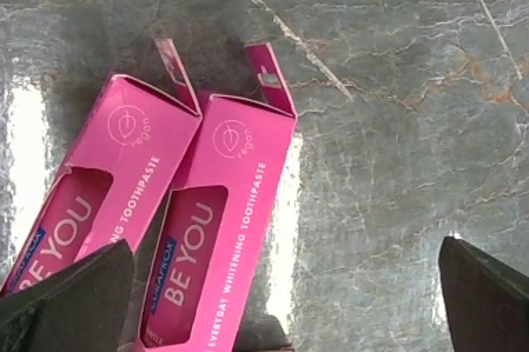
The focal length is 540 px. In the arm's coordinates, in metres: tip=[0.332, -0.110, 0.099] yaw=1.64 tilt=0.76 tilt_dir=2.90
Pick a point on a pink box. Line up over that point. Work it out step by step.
Pink box: at (225, 181)
Going straight down, the gripper lands at: (247, 216)
Offset right in the image ~ -0.008 m
Offset up in the image ~ 0.014 m
Image right, in the arm's axes = (cos(yaw), sin(yaw)) = (cos(1.64), sin(1.64)) = (-0.069, 0.998)
Image up, in the arm's axes = (-sin(yaw), cos(yaw)) = (-0.998, -0.069)
Move = offset right * image right + offset up * image up = -0.008 * (-0.069, 0.998) + 0.014 * (-0.998, -0.069) = (-0.013, -0.009) m
New position = tip + move = (0.332, -0.110) + (-0.013, -0.009) = (0.319, -0.119) m
Distance to move = sqrt((-0.013)**2 + (-0.009)**2) = 0.016 m
Lined up to begin with (within 0.02 m)? 0.016 < 0.02, so yes
